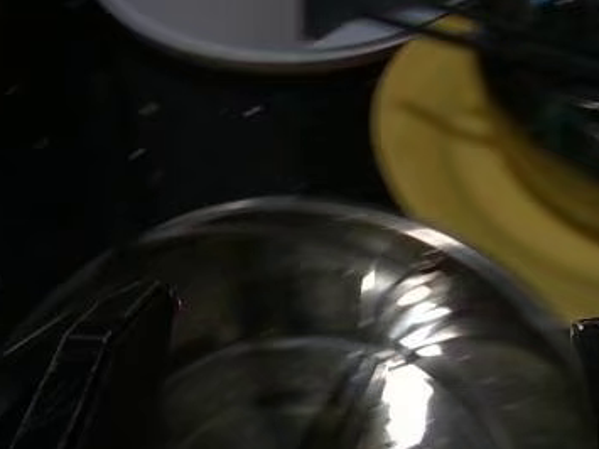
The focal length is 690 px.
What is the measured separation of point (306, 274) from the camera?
0.673 feet

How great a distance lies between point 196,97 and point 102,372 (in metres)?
0.296

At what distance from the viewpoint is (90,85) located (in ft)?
1.212

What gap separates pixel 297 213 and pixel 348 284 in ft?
0.087

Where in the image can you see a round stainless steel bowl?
[363,417]

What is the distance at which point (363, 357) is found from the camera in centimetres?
20.5

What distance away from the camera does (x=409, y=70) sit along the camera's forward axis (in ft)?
1.106

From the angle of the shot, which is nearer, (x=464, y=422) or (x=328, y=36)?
(x=464, y=422)

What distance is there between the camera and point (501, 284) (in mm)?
192

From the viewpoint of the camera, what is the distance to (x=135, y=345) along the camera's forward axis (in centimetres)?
8.7

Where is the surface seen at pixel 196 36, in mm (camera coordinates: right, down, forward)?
(-52, -95, 348)

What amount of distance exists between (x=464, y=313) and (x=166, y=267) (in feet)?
0.284

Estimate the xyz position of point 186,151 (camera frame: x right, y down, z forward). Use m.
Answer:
(-0.055, -0.036, 0.337)

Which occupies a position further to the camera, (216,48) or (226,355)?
(216,48)

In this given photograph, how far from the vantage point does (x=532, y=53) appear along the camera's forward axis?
0.246m

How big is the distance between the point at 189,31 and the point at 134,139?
61mm

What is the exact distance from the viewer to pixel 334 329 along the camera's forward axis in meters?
0.207
